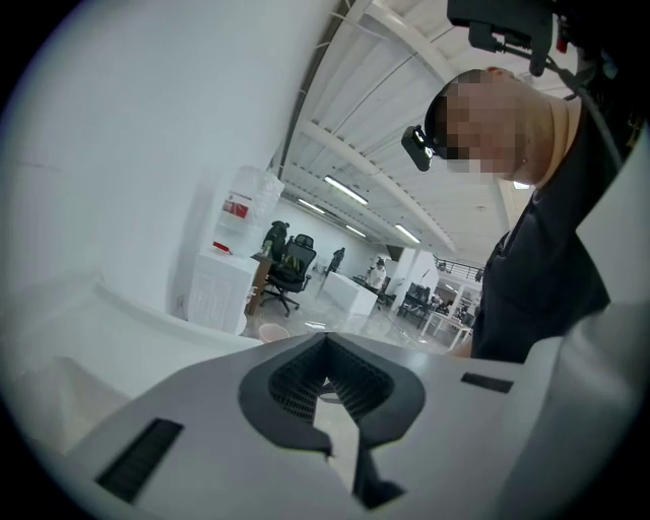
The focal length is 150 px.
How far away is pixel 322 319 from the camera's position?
2.485 meters

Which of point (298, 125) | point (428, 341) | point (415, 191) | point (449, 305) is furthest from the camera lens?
point (449, 305)

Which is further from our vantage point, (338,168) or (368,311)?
(368,311)

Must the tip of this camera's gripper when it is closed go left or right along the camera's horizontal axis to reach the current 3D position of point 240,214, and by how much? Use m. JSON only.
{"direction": "left", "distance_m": 0.415}

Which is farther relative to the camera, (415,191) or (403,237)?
(403,237)

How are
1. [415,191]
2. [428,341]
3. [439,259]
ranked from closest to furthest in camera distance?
[415,191]
[428,341]
[439,259]

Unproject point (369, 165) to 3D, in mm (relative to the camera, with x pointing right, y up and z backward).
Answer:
(832, 1798, -2547)

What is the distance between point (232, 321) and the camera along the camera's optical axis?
717 mm

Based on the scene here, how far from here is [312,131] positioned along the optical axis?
2.105 metres

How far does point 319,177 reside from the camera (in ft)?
13.381

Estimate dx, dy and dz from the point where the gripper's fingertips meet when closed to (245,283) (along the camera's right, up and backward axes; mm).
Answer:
(-406, -64, -600)

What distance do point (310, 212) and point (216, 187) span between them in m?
4.418

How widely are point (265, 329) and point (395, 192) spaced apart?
3283 mm

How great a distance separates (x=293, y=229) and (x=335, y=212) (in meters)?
1.565

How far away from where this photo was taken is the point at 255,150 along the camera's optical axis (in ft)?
4.108

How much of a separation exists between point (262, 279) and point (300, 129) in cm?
244.5

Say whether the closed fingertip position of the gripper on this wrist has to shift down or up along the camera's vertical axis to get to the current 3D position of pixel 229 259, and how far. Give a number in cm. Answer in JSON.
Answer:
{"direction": "up", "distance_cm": 5.8}

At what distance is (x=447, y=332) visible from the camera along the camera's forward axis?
380.9cm

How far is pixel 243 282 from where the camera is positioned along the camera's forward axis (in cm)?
70.7

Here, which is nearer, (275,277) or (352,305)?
(275,277)

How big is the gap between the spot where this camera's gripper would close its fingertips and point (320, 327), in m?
2.284

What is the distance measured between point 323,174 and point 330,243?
2.310 metres

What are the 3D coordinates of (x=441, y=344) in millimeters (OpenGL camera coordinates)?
(2967, -2159, -3054)

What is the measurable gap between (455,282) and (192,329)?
19.889ft

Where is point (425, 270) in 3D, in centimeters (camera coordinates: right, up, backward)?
(353.9, -36.4, -484.3)

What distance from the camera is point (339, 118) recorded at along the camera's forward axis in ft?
5.809

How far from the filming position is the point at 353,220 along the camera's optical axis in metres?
5.204
